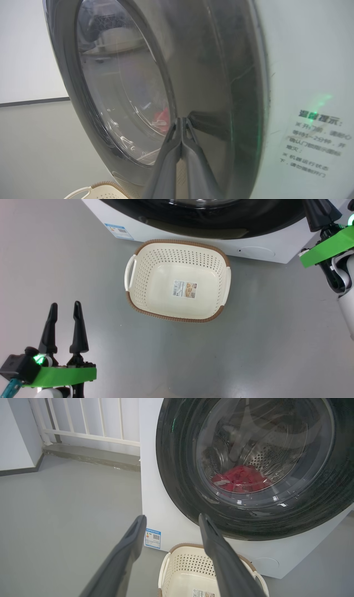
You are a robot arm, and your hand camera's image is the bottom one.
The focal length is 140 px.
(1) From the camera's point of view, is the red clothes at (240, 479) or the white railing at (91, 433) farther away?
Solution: The white railing, it's more distant.
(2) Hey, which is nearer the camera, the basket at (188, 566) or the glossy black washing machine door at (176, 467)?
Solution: The glossy black washing machine door, it seems.
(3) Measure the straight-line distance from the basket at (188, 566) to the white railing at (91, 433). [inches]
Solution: 46.0 inches or so.
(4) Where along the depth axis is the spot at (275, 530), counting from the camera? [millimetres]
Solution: It's about 338 millimetres away.
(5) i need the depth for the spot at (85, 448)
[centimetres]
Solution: Somewhere near 119.4 centimetres.
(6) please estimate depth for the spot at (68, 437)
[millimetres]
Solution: It's about 1152 millimetres away.
